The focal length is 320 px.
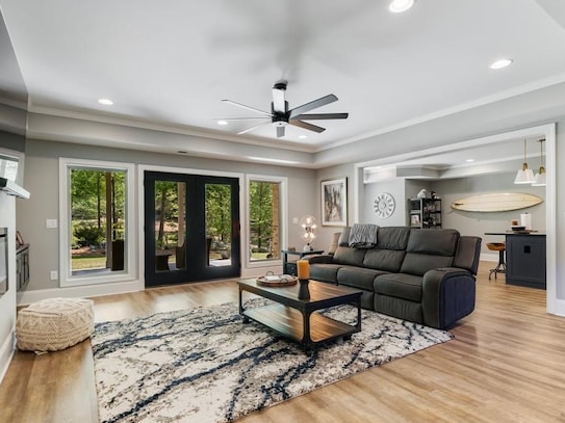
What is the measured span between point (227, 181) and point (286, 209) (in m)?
1.52

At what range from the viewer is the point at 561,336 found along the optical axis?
3226 millimetres

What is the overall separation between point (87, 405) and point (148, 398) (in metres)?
0.38

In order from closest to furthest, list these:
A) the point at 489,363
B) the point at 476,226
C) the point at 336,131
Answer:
the point at 489,363 → the point at 336,131 → the point at 476,226

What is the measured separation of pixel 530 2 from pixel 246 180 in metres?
4.91

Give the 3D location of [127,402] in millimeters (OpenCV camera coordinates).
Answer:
(-984, 1215, 1971)

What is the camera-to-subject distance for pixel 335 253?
5.26m

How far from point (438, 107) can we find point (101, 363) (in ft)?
15.9

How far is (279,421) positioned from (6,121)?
101 inches

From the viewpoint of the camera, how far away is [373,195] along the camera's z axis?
35.5 ft

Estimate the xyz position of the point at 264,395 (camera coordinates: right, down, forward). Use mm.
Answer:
(-118, 1206, 2067)

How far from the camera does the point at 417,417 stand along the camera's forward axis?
73.5 inches

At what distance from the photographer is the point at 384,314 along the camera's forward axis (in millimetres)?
3814

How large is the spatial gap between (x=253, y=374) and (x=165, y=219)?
398 cm

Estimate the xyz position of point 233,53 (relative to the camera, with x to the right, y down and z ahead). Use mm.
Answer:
(-447, -1423, 2996)

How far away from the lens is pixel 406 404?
199 cm

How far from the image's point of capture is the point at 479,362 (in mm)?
2611

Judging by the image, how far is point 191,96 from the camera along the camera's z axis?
395 cm

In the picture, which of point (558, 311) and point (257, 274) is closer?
point (558, 311)

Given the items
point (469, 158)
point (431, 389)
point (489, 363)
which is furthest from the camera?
point (469, 158)

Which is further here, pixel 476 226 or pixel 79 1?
pixel 476 226

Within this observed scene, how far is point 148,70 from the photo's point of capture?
3268 millimetres

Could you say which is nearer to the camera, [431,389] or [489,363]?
[431,389]
